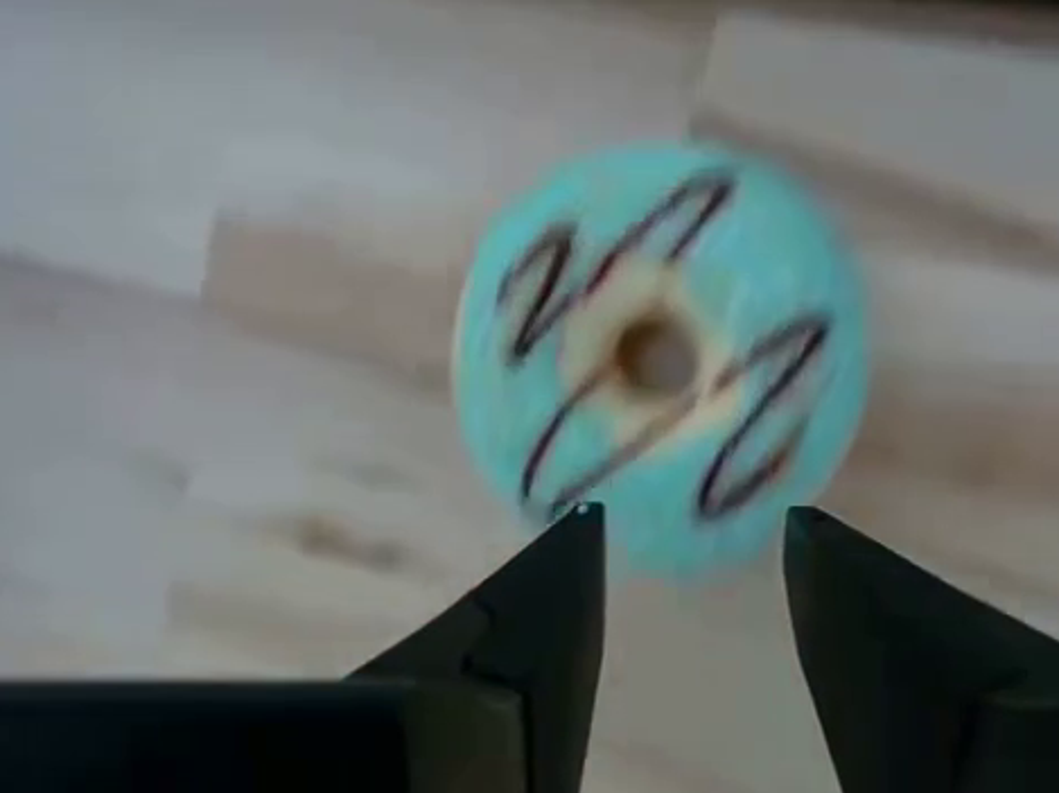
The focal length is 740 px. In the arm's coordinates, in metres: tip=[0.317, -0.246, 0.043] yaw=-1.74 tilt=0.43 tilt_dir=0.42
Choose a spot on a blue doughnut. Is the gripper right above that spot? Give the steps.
Blue doughnut: pixel (662, 358)
Spot straight below the gripper: (724, 509)
Gap right in the image ≈ -0.013 m
Gap up in the image ≈ 0.028 m
Image right, in the arm's axes = (cos(yaw), sin(yaw)) = (cos(-1.74), sin(-1.74)) = (-0.168, -0.986)
Image up, in the arm's axes = (-sin(yaw), cos(yaw)) = (0.986, -0.168)
Move = gap right · image right + gap up · image up = -0.013 · (-0.168, -0.986) + 0.028 · (0.986, -0.168) = (0.030, 0.008) m
Goal = tip + move = (0.317, -0.246) + (0.030, 0.008) = (0.347, -0.238) m
Length of the move = √(0.030² + 0.008²) = 0.031 m
Lined up (within 0.02 m)? 0.031 ≥ 0.02, so no
